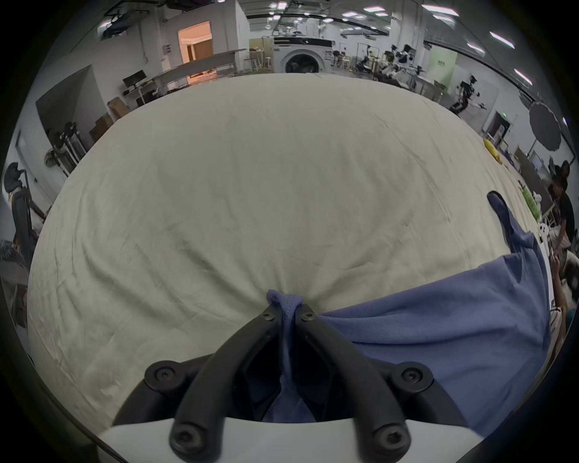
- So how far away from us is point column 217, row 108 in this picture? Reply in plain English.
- 10.6 in, roughly.
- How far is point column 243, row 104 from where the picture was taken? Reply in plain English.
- The camera is 10.6 in from point column 243, row 104.
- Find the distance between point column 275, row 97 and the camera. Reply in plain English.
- Close to 11.0 in.
